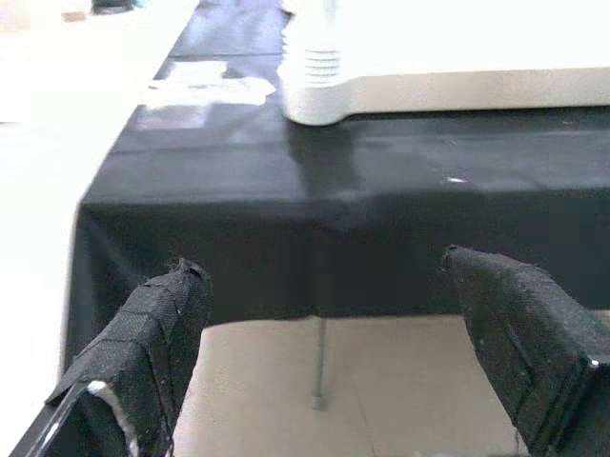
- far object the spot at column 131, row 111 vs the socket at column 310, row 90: the spot at column 131, row 111
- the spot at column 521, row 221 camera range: 229 mm
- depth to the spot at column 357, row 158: 250 mm
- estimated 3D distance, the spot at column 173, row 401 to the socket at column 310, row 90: 229 mm
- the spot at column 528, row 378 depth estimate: 70 mm
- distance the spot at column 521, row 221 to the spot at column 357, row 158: 106 mm
